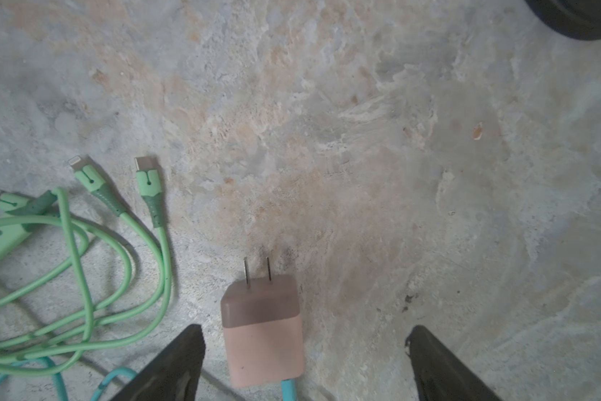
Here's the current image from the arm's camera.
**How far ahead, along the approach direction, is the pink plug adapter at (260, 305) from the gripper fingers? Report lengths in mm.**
30 millimeters or so.

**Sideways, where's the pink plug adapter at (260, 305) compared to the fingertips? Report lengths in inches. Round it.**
1 inch left, approximately.

